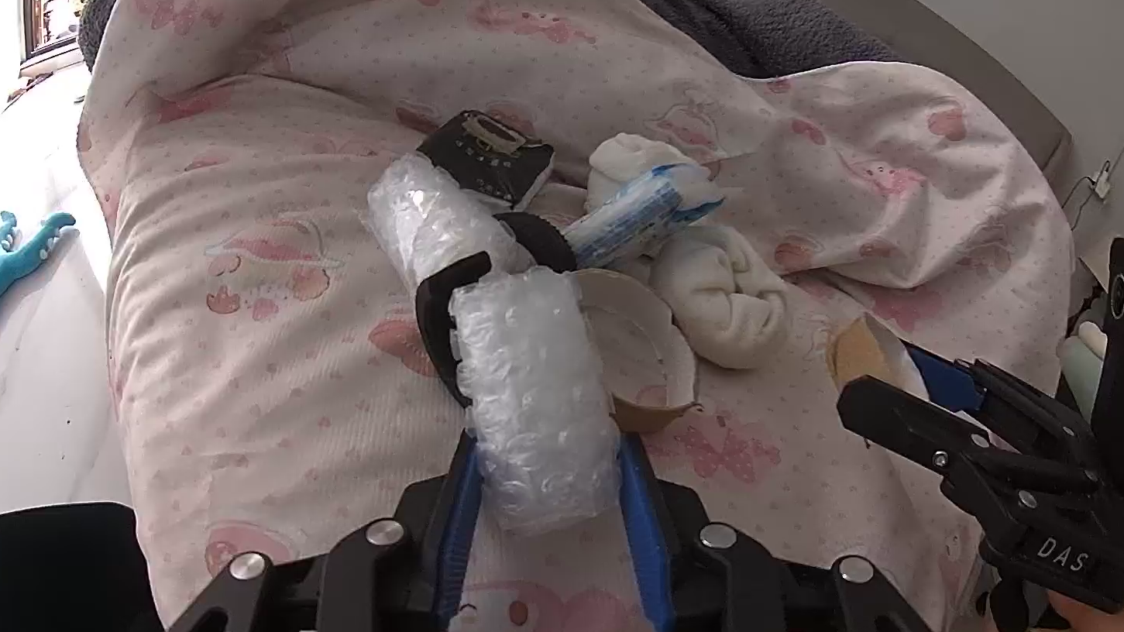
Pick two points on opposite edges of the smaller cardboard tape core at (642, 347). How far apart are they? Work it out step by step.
Physical size ≈ 5.2 cm
Endpoints: (619, 272), (666, 425)
Size in the image = √((666 - 619)² + (425 - 272)²) = 160 px
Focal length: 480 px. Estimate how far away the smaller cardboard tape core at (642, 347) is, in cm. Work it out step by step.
Depth = focal length × physical size / size in the image = 480 × 5.2 / 160 = 15.6 cm
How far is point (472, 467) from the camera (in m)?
0.104
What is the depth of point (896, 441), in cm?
11.3
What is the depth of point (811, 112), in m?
0.315
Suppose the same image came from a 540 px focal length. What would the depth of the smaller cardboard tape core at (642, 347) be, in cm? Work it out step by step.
Depth = focal length × physical size / size in the image = 540 × 5.2 / 160 = 17.6 cm
